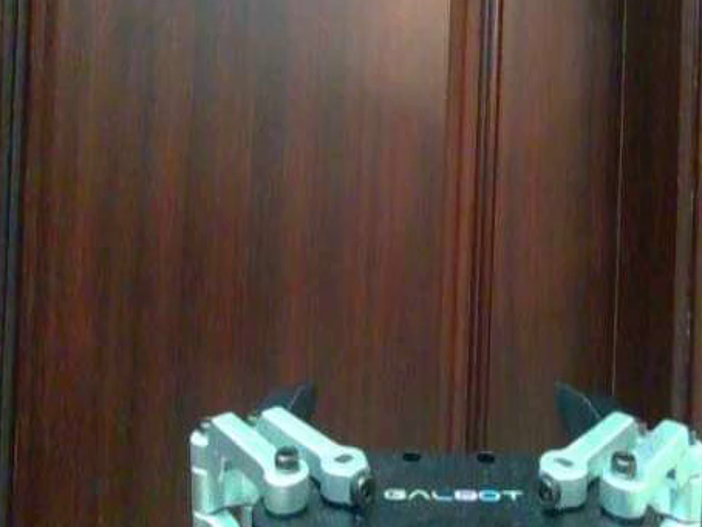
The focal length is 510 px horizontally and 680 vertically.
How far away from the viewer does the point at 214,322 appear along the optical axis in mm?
463

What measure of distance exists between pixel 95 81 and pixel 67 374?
0.195 meters

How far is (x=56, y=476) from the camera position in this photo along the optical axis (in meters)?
0.476

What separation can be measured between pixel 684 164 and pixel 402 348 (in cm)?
25.4

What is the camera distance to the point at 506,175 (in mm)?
444

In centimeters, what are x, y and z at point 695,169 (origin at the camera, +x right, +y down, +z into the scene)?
(25.2, -5.1, 33.9)

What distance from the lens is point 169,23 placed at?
461mm

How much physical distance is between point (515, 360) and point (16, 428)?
1.439 ft

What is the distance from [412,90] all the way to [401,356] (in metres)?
0.181

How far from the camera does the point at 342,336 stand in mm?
458

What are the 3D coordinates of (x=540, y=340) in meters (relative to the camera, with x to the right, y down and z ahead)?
(0.171, 0.052, 0.440)

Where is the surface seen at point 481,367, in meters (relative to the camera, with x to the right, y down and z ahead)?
(0.118, 0.070, 0.448)

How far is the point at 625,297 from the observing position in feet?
1.346

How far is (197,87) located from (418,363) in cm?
27.1

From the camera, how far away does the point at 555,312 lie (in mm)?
438

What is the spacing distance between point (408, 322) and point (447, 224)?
0.075m

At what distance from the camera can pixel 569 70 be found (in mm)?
435

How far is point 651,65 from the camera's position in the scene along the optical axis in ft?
1.245
